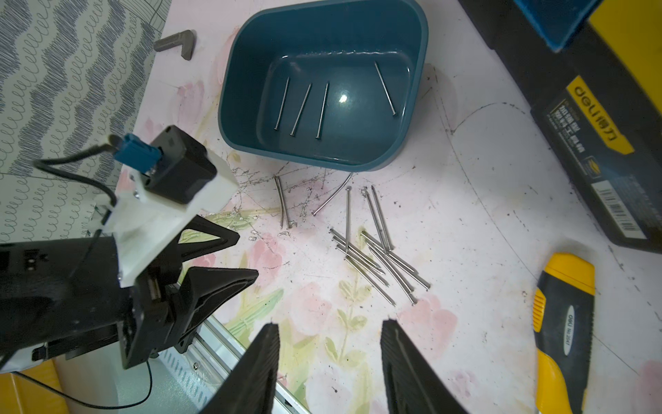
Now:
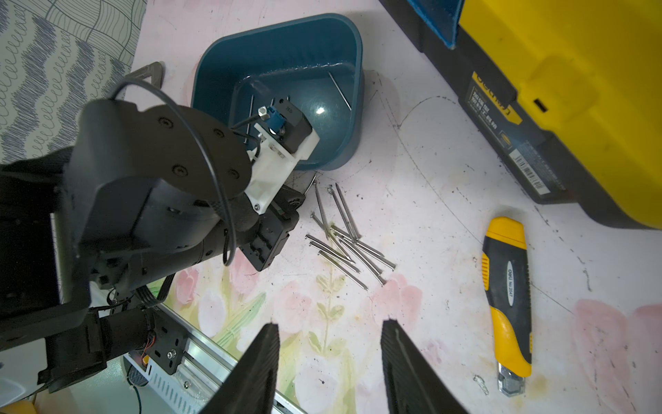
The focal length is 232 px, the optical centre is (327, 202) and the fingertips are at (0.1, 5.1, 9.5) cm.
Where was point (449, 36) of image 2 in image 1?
[559, 35]
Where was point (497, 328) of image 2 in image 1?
[543, 375]
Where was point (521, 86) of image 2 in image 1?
out of view
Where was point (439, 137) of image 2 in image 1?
[500, 150]
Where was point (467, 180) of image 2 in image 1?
[527, 204]
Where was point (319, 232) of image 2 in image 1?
[347, 235]
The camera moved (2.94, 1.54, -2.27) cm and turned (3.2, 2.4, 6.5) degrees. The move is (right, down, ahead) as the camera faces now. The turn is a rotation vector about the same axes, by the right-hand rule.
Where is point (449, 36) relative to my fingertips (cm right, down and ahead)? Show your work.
Same point in image 1: (559, 35)
Lens distortion: small
With the camera's turn undone = (559, 35) rotated by (-3.2, -2.4, -6.5) degrees = (514, 37)
Parallax in x = 514 - 449 = 65 px
Pixels from centre = 514 - 327 = 187 px
Depth = (focal length * move right - pixels from centre * move ahead) / parallax = (232 * 2.94 - 187 * (-2.27)) / 65 = (682.08 - (-424.49)) / 65 = 1106.57 / 65 = 17.0 cm
Right of the camera ≈ 8.9 cm
Down from the camera ≈ -11.3 cm
Offset = (right, down, depth) - fingertips = (8.9, -11.3, 17.0) - (0.1, 5.1, 9.5) = (8.8, -16.4, 7.5) cm
Would the fingertips close on that exact spot? no
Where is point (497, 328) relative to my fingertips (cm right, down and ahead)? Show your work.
Same point in image 1: (543, 375)
Lens distortion: small
With the camera's turn undone = (543, 375) rotated by (-3.2, -2.4, -6.5) degrees = (552, 363)
Parallax in x = 552 - 497 = 55 px
Pixels from centre = 552 - 327 = 225 px
Depth = (focal length * move right - pixels from centre * move ahead) / parallax = (232 * 2.94 - 225 * (-2.27)) / 55 = (682.08 - (-510.75)) / 55 = 1192.83 / 55 = 21.7 cm
Right of the camera ≈ 15.9 cm
Down from the camera ≈ 11.1 cm
Offset = (right, down, depth) - fingertips = (15.9, 11.1, 21.7) - (0.1, 5.1, 9.5) = (15.8, 6.0, 12.2) cm
Would the fingertips close on that exact spot? no
